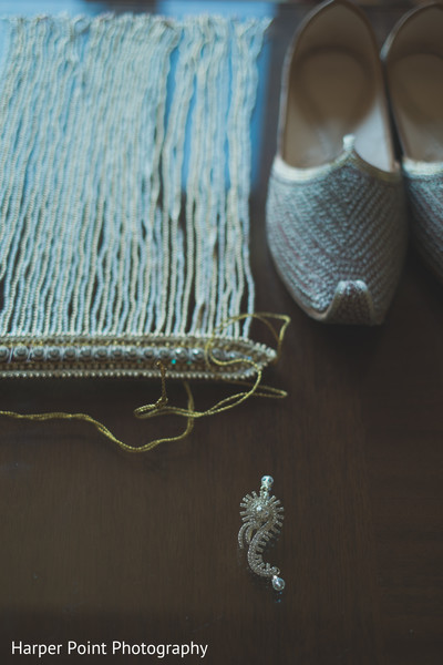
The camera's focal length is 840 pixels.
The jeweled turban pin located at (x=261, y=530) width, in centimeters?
Looks like 2.8 cm.

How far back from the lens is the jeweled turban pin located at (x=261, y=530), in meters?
Close to 0.553 m.

